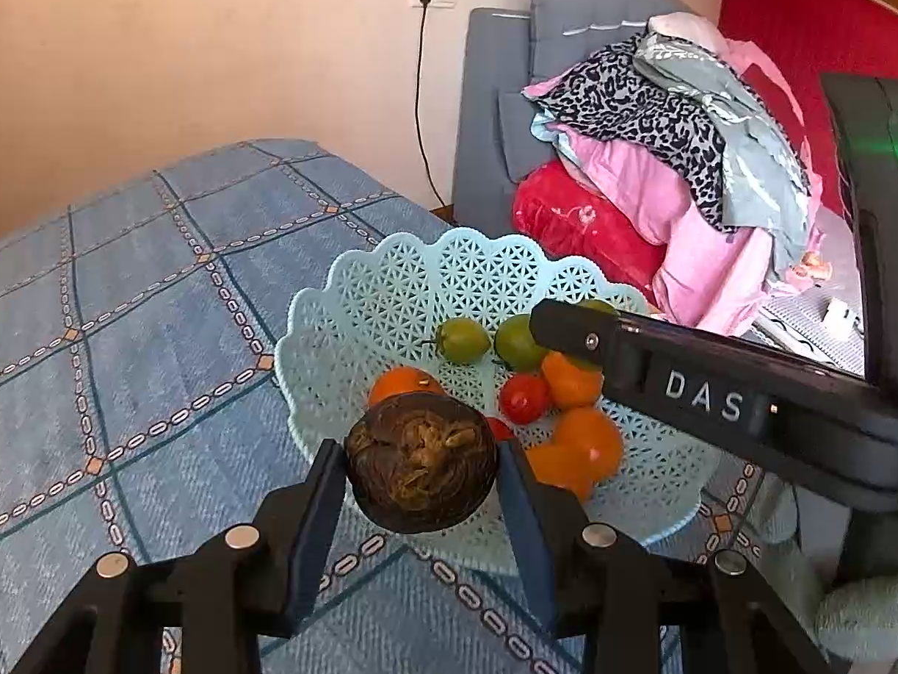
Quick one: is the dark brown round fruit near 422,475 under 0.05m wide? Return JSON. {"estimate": true}
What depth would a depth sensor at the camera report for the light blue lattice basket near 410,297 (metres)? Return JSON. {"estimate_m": 0.274}
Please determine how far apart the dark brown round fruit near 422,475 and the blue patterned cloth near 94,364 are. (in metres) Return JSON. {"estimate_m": 0.272}
